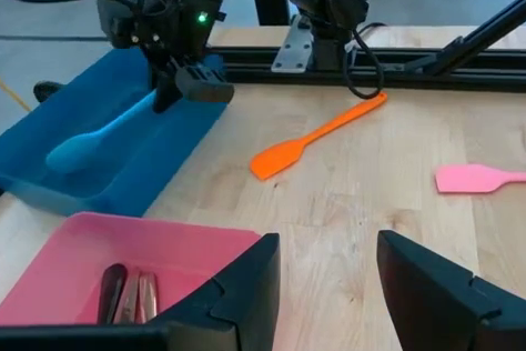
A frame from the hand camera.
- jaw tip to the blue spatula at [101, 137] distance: 421 mm.
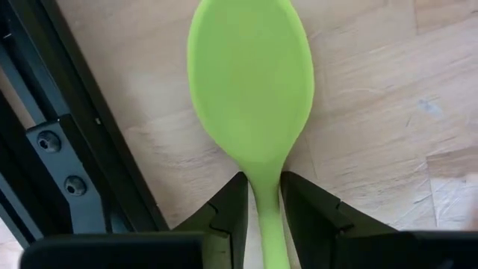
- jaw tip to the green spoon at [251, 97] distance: 39 mm.
